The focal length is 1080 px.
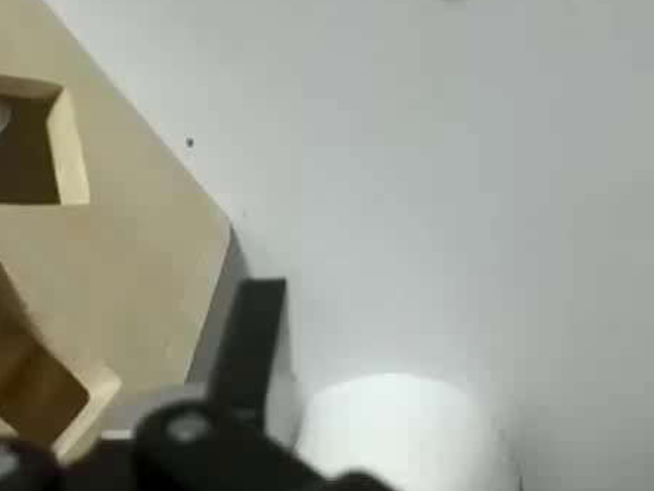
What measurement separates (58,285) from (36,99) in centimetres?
6.0

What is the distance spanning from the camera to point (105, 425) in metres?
0.259

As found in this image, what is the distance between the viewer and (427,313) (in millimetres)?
358

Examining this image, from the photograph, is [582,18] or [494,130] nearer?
[582,18]

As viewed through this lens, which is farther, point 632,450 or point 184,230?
point 632,450

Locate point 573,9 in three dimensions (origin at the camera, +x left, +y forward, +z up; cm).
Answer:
(-6.6, 28.5, 6.3)

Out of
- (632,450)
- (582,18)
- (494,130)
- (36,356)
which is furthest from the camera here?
(632,450)

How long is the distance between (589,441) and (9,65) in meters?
0.237

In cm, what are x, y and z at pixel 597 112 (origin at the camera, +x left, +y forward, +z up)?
(-7.7, 30.3, 3.8)

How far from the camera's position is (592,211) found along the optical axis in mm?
324

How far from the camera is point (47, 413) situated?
26.2 cm

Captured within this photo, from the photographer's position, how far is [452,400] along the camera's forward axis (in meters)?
0.374

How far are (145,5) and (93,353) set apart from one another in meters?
0.099

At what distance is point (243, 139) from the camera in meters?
0.323

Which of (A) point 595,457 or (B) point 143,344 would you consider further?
(A) point 595,457

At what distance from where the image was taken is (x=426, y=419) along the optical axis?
36.6cm

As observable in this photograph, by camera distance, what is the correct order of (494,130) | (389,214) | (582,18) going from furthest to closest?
(389,214) → (494,130) → (582,18)

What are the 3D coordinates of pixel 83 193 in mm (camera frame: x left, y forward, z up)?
(64, 286, 14)

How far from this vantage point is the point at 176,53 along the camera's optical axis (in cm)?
30.8

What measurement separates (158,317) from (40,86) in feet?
0.227

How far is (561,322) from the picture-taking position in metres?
0.354

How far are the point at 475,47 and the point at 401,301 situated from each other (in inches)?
3.79

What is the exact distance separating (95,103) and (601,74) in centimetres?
14.2
